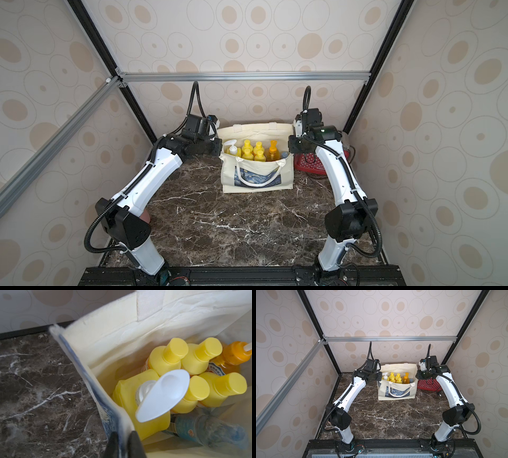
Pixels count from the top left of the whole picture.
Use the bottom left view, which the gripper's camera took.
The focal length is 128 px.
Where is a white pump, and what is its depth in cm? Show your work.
Pixel: (150, 398)
Edge pixels: (138, 405), (189, 383)
Size in the image = sqrt((189 - 138)^2 + (405 - 383)^2) = 56 px
True size ≈ 4.7 cm
Depth = focal length * true size / size in the image = 128 * 4.7 / 56 = 10.7 cm
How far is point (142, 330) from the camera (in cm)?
17.7
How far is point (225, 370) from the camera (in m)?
0.23
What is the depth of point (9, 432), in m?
0.32
